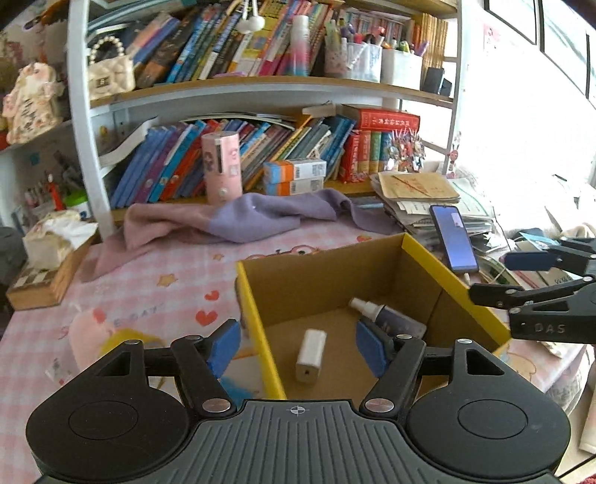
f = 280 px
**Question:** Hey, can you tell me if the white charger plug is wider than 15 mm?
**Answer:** Yep

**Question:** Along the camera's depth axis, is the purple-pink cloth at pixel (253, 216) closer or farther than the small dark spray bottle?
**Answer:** farther

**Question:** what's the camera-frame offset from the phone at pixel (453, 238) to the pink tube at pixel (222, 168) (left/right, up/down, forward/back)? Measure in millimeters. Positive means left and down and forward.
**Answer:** (482, -153, 46)

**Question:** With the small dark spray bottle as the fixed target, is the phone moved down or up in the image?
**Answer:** down

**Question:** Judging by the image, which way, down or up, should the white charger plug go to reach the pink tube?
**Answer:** up

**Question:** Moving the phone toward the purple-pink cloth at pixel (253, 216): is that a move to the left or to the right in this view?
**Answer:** left

